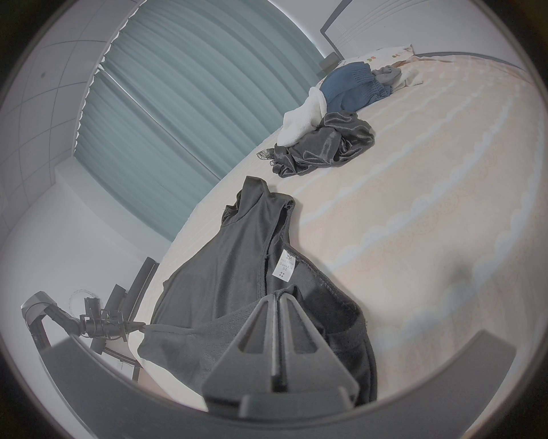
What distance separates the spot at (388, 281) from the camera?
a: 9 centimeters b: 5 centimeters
a

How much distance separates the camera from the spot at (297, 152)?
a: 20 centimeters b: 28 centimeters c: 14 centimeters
b

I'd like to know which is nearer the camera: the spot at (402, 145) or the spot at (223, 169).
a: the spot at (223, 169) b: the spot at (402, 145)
b

